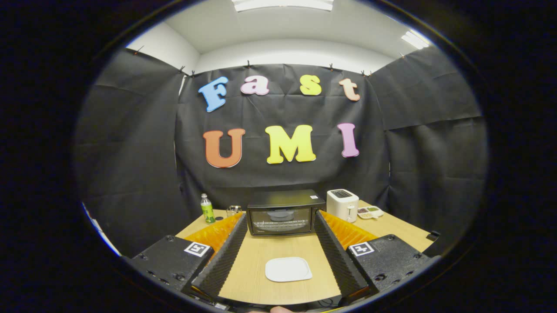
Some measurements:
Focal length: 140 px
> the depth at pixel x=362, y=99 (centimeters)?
Roughly 104.6 cm
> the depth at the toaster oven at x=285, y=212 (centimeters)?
Roughly 53.7 cm
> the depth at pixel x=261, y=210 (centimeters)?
Roughly 52.9 cm
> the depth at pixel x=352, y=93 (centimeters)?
Roughly 105.9 cm
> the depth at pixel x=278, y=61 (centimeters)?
Roughly 105.9 cm
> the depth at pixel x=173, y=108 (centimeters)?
Roughly 77.6 cm
